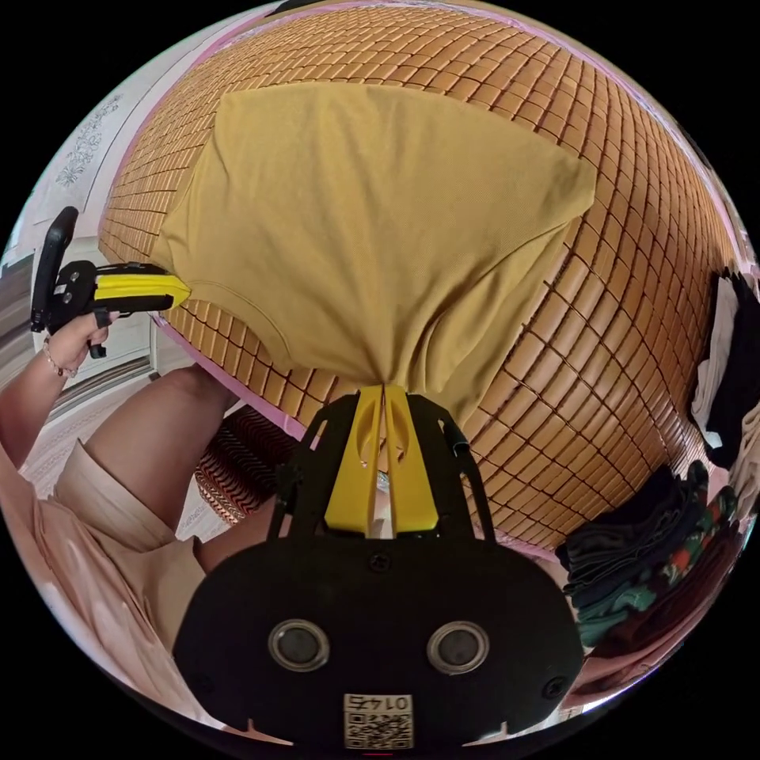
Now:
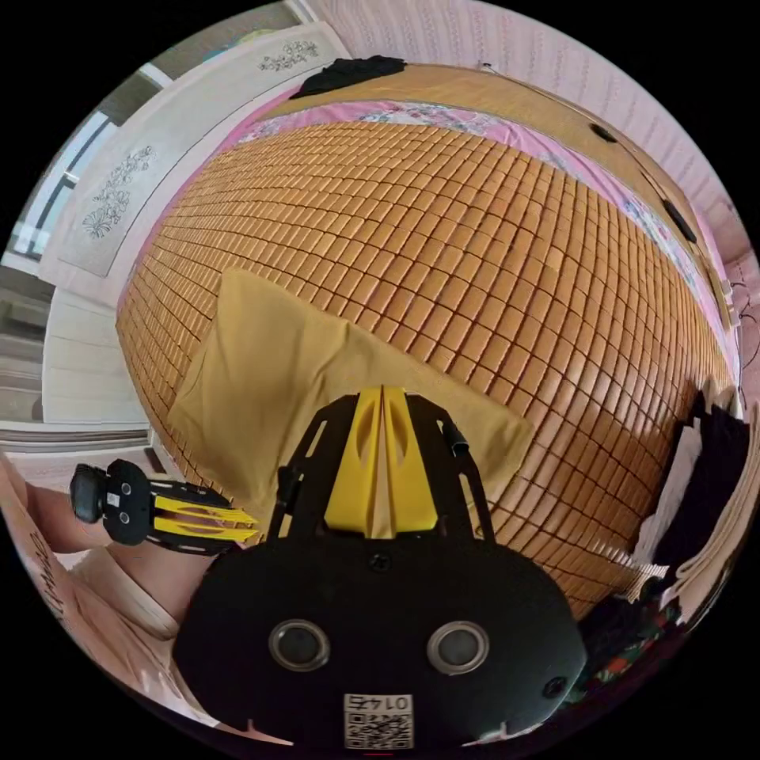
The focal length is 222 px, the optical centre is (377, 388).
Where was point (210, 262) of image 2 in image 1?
[192, 119]
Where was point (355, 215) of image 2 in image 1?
out of view
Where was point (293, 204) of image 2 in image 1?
out of view
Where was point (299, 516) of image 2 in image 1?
on the gripper
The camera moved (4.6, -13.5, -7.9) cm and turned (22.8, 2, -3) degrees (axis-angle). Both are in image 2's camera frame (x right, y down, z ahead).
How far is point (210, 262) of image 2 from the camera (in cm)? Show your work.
Match in image 1: (192, 119)
Lens distortion: too large to triangulate
Depth ≈ 32.9 cm
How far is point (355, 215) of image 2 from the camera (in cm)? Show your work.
Match in image 1: out of view, so can't triangulate
Depth ≈ 26.7 cm
